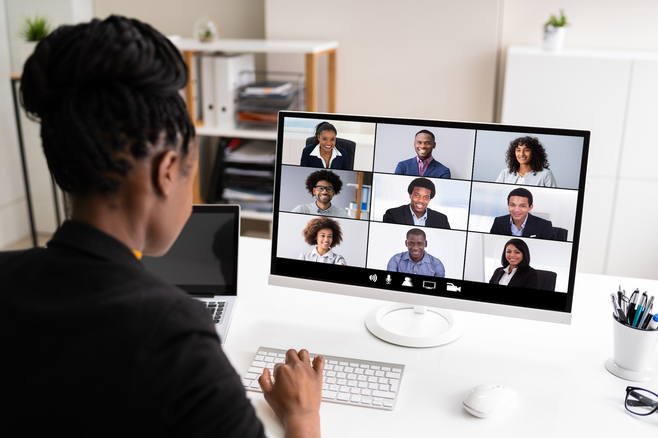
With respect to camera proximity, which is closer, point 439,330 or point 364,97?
point 439,330

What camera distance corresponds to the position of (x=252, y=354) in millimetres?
1134

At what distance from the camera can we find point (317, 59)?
2.73 meters

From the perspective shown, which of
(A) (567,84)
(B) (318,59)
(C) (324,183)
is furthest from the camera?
(B) (318,59)

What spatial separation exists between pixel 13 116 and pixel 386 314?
9.32ft

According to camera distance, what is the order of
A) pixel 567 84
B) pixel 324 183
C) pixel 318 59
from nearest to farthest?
pixel 324 183 < pixel 567 84 < pixel 318 59

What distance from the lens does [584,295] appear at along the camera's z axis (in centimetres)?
140

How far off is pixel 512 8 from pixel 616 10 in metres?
0.44

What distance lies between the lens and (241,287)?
1426mm

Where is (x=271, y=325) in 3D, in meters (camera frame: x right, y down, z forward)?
(-0.13, 0.24, 1.25)

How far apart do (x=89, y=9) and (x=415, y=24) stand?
1835mm

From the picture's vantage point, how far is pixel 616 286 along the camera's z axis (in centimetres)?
145

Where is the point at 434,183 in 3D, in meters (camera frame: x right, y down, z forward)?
(0.21, -0.07, 1.12)

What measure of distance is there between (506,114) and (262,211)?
1.22m

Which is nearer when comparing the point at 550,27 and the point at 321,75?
the point at 550,27

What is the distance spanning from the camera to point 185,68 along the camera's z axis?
2.25ft

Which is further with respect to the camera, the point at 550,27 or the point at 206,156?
the point at 206,156

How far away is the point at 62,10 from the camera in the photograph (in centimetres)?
297

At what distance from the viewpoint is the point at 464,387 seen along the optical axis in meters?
1.04

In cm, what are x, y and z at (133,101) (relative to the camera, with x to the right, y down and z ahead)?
(-22, -13, 62)

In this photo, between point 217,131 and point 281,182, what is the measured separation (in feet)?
4.97

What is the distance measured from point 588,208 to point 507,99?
0.60 meters

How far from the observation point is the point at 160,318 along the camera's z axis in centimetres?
58
